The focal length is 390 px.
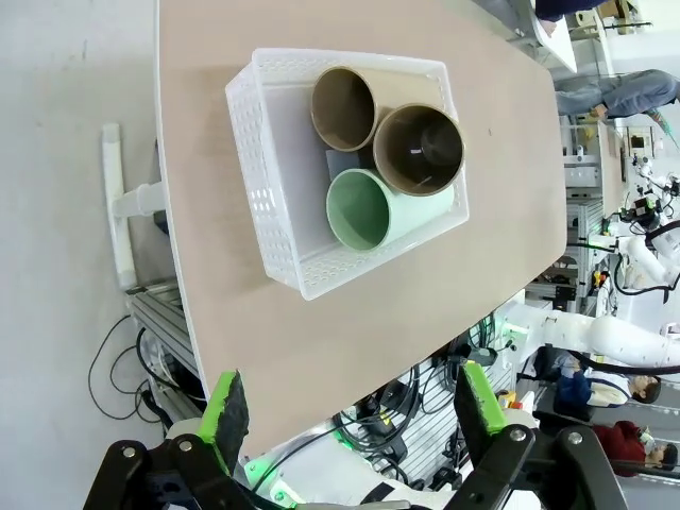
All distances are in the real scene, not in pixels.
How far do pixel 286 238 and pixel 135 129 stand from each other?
3.256 ft

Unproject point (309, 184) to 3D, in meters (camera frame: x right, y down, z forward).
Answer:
(-0.032, -0.081, 0.405)

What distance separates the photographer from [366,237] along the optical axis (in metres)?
0.425

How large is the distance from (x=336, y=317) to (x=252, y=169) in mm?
200

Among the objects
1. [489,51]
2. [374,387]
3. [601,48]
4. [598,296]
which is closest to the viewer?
[374,387]

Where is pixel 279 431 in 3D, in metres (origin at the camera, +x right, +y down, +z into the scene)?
(-0.067, 0.194, 0.404)

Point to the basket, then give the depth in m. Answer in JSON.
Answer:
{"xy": [256, 181], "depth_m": 0.332}

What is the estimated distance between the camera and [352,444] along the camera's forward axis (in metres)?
0.645

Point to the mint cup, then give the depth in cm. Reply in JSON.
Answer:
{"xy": [360, 208], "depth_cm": 43.1}

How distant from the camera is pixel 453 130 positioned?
32.0cm

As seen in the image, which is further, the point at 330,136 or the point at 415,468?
the point at 415,468

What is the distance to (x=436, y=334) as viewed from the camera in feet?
1.920

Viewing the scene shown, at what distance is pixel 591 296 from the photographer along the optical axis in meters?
2.149

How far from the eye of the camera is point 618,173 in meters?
2.300

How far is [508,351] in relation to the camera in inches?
42.61

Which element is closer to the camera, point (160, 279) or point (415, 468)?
point (415, 468)

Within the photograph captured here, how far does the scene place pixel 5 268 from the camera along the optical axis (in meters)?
0.790

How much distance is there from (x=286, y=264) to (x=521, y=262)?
0.657 metres

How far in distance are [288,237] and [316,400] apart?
8.78 inches
